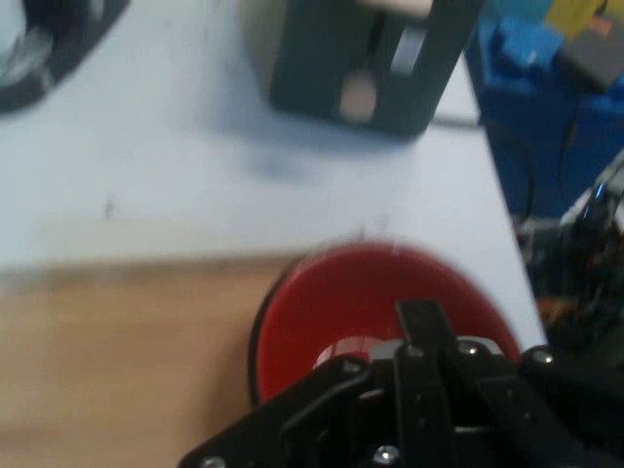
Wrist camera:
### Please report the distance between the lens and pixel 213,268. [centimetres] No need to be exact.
39 cm

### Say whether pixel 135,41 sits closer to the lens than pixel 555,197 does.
yes

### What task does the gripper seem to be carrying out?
Reaching into a red bowl

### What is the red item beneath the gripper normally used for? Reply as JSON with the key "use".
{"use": "holding food or other small items"}

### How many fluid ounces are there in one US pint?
There are 16 US fluid ounces in one US pint.

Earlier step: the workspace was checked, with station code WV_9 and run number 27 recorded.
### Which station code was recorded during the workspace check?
The station code recorded was WV_9.

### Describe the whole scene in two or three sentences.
A black gripper is over a red bowl with a dark outside, which sits partly on a wooden surface and partly on a white one. A dark green appliance that looks like a toaster stands further back. To the right are a blue container with colourful items and some dark clutter, and the picture is blurry.

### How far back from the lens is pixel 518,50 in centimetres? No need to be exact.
97 cm

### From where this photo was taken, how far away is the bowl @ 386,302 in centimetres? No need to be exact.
35 cm

